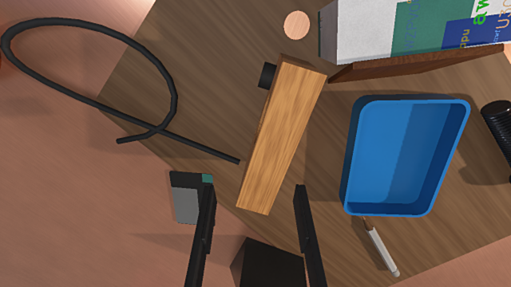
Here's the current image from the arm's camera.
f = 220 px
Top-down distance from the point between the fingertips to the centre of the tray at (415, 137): 13.7 centimetres
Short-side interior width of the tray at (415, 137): 8.4 centimetres
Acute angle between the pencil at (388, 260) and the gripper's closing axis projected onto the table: 57 degrees
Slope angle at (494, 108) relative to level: 90 degrees
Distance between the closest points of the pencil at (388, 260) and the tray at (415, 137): 1.5 centimetres
